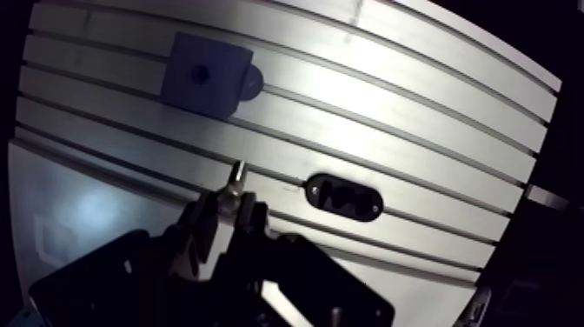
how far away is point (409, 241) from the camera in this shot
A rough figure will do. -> 438 millimetres
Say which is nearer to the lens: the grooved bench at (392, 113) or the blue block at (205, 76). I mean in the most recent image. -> the blue block
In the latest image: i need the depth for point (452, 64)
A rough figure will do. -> 366 millimetres
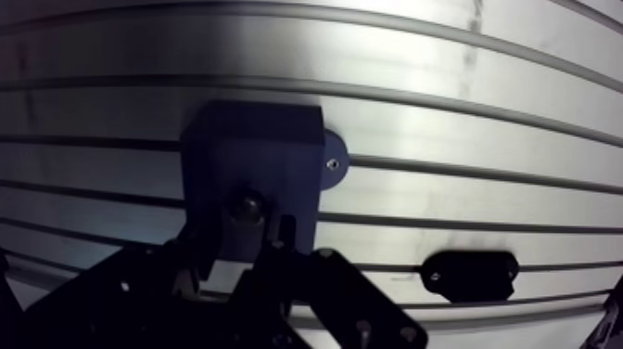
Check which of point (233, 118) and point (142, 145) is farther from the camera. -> point (142, 145)
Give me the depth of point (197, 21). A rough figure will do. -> 206 millimetres
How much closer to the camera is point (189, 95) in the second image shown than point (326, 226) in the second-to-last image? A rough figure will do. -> 210 millimetres
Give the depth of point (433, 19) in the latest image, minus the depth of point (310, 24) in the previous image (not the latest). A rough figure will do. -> -157 millimetres
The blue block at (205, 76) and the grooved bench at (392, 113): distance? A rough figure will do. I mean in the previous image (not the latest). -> 222 millimetres
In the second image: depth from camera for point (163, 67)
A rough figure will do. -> 220 millimetres
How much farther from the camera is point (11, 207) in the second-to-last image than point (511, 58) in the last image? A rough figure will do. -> 220 millimetres
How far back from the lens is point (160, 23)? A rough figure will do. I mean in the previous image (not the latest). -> 362 millimetres
